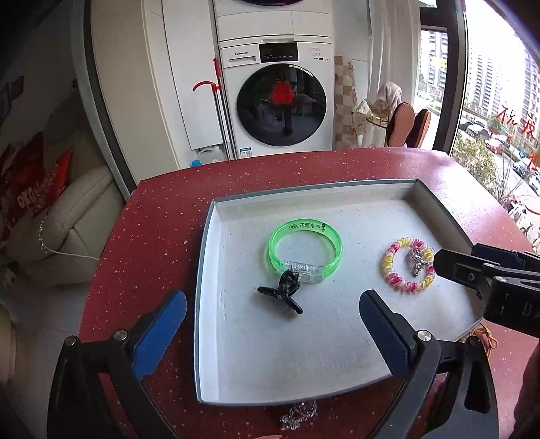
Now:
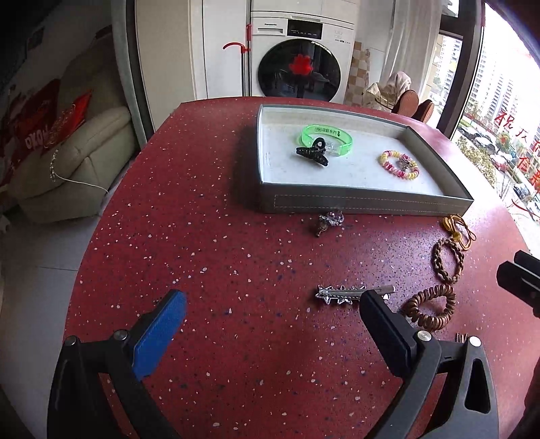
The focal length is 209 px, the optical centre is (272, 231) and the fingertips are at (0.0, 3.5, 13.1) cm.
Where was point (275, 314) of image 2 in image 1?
out of view
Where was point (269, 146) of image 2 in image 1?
[225, 273]
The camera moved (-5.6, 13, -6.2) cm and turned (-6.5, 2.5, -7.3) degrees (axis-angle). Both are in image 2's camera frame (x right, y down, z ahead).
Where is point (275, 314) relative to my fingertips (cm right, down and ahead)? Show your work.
In image 1: out of view, so can't triangulate
Estimated depth ≈ 13.9 cm
Right of the camera ≈ 0.2 cm
Down from the camera ≈ 5.9 cm
From the fingertips = (right, down, depth) - fingertips = (0.2, 5.9, 13.9) - (0.0, 3.5, 13.1) = (0.2, 2.4, 0.8) cm
Between the fingers? no
